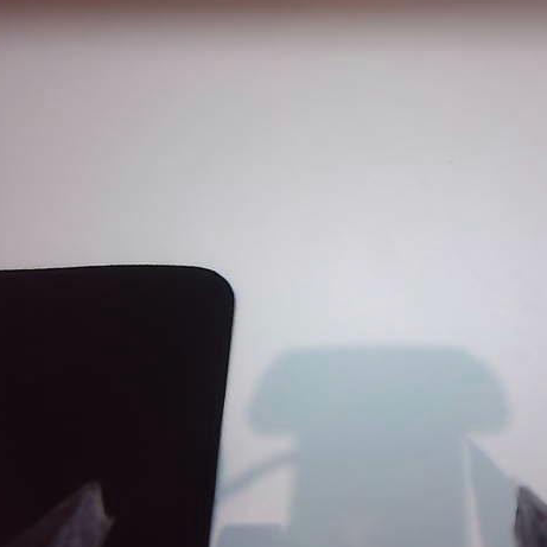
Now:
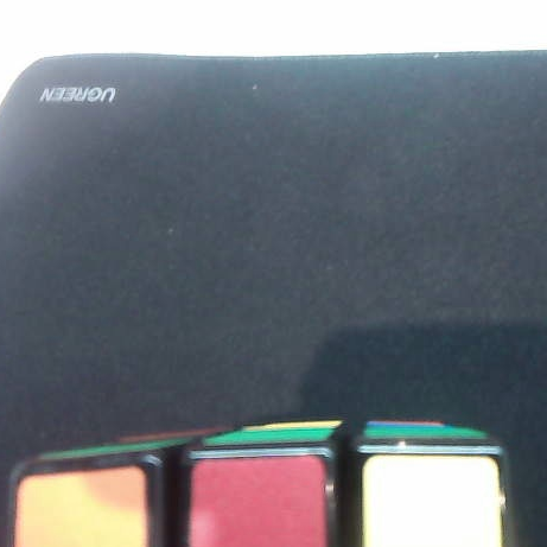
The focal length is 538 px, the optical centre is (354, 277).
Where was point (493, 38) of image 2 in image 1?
out of view
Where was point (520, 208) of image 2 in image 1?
out of view
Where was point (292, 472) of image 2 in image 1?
out of view
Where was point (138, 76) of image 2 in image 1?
out of view
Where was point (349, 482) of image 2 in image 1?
out of view
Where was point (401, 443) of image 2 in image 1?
out of view
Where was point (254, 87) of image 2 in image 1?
out of view
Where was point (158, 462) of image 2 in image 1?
moved
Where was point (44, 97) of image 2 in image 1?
out of view
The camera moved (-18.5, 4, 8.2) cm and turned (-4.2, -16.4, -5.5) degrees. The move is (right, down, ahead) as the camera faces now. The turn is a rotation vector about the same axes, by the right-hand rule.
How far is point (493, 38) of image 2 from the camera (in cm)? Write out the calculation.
Same point in image 1: out of view, so can't triangulate
Estimated depth ≈ 18.4 cm
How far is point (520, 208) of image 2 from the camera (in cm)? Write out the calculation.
Same point in image 1: out of view, so can't triangulate
Estimated depth ≈ 15.4 cm
